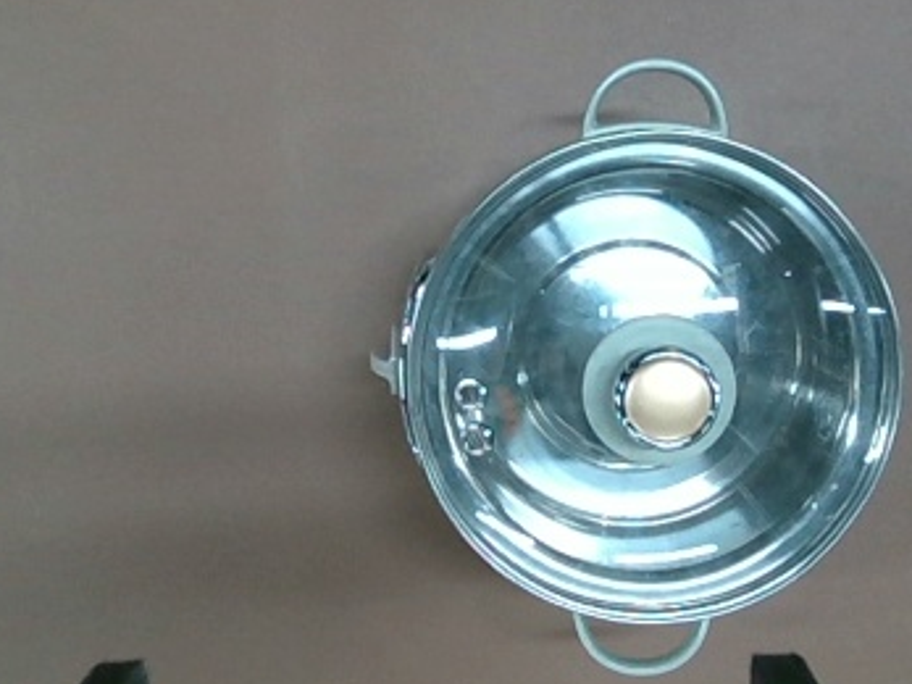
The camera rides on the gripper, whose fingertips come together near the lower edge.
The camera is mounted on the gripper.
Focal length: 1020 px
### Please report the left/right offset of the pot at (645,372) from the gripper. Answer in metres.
right: 0.069 m

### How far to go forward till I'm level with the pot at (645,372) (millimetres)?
286 mm

